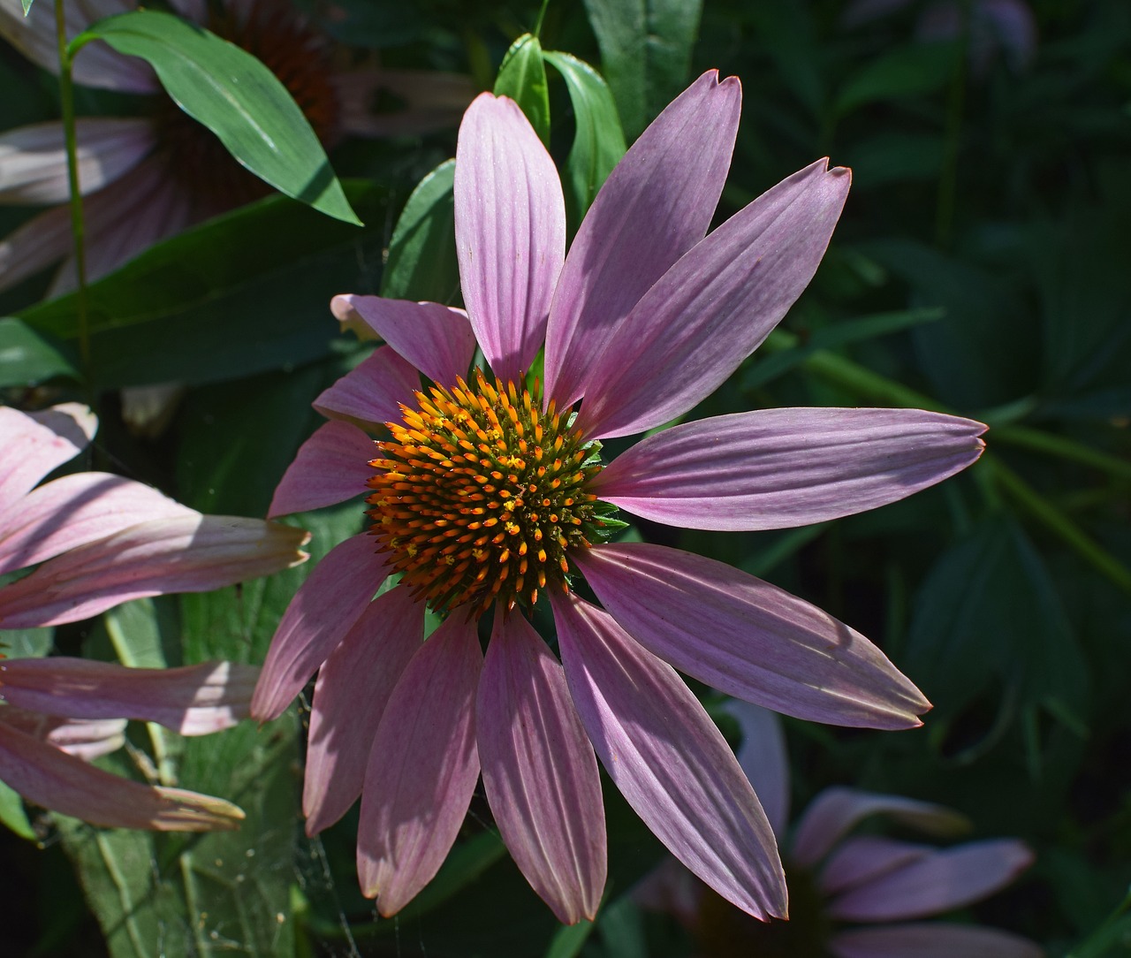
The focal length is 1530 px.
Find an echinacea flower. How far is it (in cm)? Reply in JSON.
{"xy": [551, 520], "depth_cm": 18.1}
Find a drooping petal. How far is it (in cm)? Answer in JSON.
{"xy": [786, 466], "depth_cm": 16.4}
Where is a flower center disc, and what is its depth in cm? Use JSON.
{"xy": [482, 496], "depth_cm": 18.2}
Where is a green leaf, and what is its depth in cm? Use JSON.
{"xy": [224, 295], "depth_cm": 21.8}
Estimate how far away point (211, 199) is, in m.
0.241
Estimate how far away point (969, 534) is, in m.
0.268
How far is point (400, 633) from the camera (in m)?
0.181
